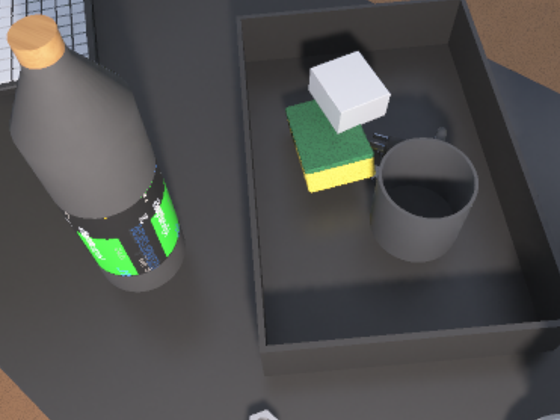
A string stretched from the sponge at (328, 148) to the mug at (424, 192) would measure 115 millimetres.
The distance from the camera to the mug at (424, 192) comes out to 645 millimetres.
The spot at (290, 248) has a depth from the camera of 624 millimetres.
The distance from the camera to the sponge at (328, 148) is 614 millimetres.
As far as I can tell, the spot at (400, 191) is 647 millimetres from the camera.
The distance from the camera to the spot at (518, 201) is 594 millimetres.
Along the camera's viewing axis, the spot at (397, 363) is 566 millimetres out.
